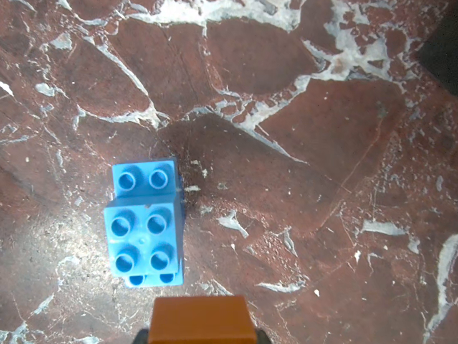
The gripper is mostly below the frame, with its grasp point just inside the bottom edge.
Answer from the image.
Relative to the gripper's fingertips, the orange brick seen at [202, 323] is positioned 0.0 centimetres to the right, 1.5 centimetres up and 0.5 centimetres back.
